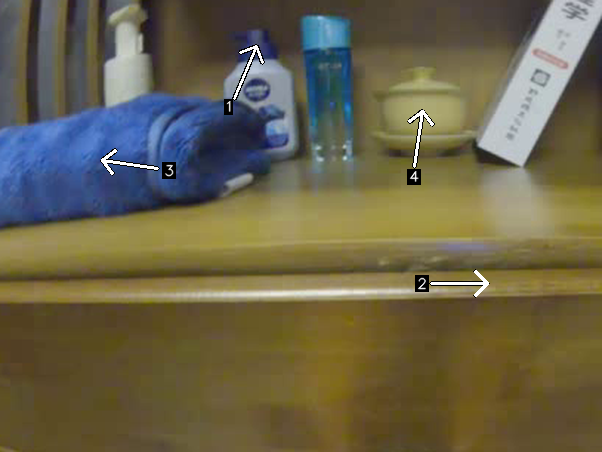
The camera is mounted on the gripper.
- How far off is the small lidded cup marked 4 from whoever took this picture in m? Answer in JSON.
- {"result_m": 0.355}
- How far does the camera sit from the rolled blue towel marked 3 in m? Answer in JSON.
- {"result_m": 0.208}
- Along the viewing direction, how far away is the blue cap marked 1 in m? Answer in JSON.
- {"result_m": 0.402}
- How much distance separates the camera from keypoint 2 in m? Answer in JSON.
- {"result_m": 0.118}
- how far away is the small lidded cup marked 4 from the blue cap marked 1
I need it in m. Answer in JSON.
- {"result_m": 0.162}
